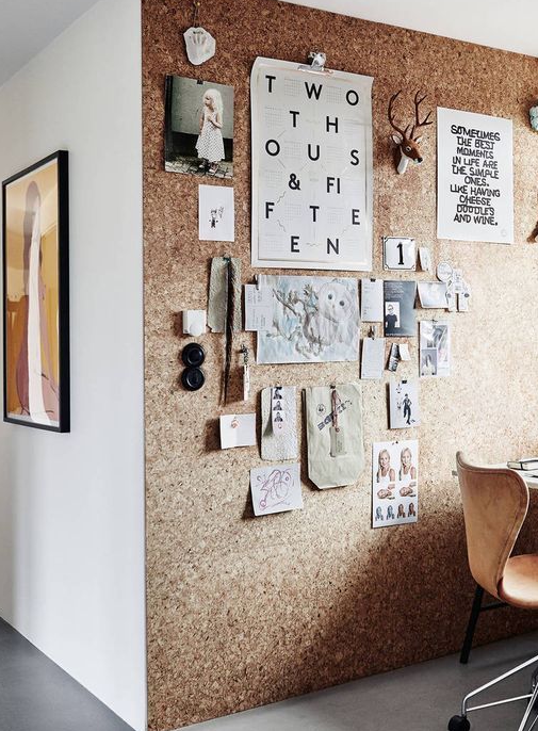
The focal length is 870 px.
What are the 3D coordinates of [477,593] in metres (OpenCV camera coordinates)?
(0.85, 0.93, 3.49)

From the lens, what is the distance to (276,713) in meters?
3.07

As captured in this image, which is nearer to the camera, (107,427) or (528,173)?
(107,427)

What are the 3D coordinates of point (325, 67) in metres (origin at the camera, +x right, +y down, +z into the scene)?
(0.21, -1.11, 3.31)

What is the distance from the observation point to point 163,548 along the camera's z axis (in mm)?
2951

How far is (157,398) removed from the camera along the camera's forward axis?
294 cm

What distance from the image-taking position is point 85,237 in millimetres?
3342

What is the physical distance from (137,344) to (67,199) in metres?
0.87

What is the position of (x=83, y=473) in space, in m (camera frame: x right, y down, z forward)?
(-0.71, 0.42, 3.37)

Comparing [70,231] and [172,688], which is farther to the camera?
[70,231]

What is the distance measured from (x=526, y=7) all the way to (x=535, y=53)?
616 mm

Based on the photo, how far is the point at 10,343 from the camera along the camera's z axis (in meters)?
4.08

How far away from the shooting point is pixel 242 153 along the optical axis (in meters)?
3.13

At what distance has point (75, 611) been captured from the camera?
3.45 m

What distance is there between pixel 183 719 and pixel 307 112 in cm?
222

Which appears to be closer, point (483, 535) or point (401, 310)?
point (483, 535)

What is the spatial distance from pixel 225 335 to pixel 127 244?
45 centimetres

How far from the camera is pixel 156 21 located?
9.69ft

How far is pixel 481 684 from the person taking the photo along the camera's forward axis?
327 centimetres

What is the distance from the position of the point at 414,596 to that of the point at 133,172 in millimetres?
1987

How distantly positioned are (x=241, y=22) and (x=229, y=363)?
1.20 meters
